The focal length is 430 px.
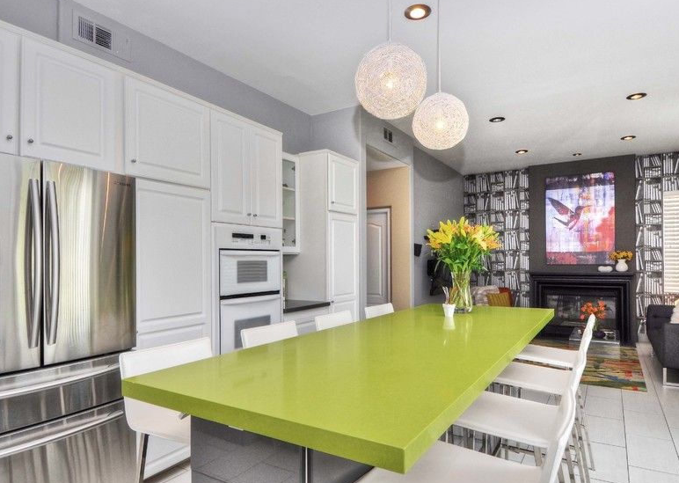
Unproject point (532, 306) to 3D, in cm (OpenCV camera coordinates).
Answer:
(314, 106, 679)

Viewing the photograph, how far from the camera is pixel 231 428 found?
120 cm

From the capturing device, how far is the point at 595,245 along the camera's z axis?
6.43 m

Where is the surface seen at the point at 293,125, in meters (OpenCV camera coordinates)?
(-0.45, -1.16, 4.40)

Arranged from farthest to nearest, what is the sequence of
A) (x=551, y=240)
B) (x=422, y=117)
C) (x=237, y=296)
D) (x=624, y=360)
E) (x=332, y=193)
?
(x=551, y=240) → (x=624, y=360) → (x=332, y=193) → (x=237, y=296) → (x=422, y=117)

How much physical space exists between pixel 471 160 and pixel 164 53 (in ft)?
15.6

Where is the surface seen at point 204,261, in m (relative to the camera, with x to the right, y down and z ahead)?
(-0.85, 0.13, 2.79)

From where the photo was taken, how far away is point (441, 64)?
134 inches

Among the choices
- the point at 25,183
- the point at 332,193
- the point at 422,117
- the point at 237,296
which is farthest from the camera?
the point at 332,193

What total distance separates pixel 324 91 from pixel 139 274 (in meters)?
2.43

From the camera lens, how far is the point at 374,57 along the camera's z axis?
1985 mm

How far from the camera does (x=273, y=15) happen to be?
2.79 meters

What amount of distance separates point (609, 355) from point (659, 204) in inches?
98.5

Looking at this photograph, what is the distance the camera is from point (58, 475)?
1937mm

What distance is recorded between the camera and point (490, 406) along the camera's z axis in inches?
64.9

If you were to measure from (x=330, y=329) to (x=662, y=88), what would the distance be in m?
3.81

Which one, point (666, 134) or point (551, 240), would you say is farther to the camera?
point (551, 240)

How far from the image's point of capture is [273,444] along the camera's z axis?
1087mm

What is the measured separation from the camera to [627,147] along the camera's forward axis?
19.0 ft

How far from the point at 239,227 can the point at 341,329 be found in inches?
50.1

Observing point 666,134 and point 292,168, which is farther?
point 666,134

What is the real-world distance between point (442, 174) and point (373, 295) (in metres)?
2.35

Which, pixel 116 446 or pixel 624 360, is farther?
pixel 624 360
